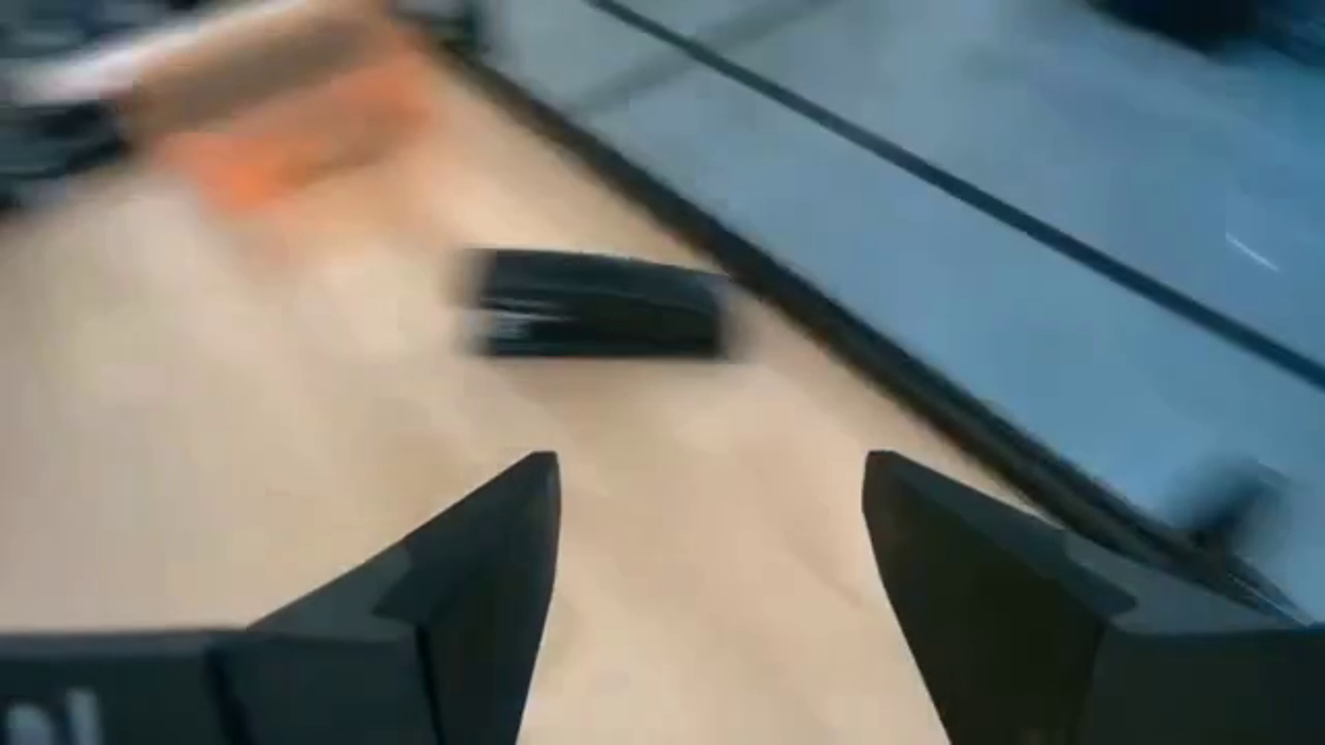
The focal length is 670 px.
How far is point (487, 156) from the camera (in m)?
0.473
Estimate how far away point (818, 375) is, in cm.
36.0
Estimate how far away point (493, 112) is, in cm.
50.0
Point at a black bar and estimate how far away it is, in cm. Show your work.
Location: (595, 305)
Endpoints: (597, 355), (598, 254)
Size in the image = sqrt((598 - 597)**2 + (355 - 254)**2) = 101 px
True size ~ 5.8 cm
Distance from the camera = focal length * true size / size in the image = 670 * 5.8 / 101 = 38.5 cm
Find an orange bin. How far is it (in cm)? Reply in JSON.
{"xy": [290, 125], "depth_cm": 49.7}
